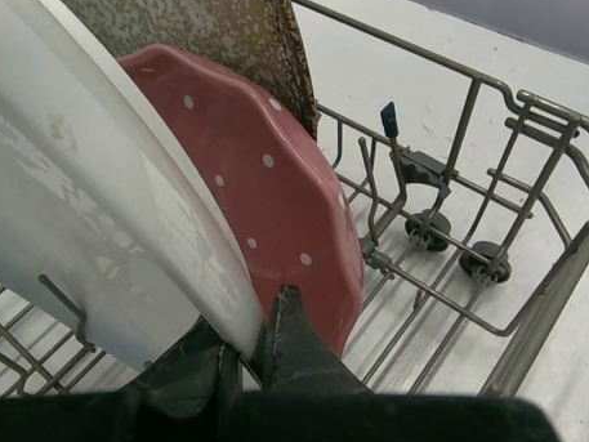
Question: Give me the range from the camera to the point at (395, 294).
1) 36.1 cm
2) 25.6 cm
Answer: 1

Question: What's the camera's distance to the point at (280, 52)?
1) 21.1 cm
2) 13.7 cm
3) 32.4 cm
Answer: 1

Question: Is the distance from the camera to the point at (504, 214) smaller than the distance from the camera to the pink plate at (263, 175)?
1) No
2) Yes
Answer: 1

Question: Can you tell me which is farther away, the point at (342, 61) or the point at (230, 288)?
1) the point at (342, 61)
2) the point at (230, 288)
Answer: 1

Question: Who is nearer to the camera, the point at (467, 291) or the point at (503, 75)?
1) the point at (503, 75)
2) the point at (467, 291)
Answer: 2

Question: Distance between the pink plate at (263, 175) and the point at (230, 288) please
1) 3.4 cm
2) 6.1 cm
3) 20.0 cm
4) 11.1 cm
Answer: 4

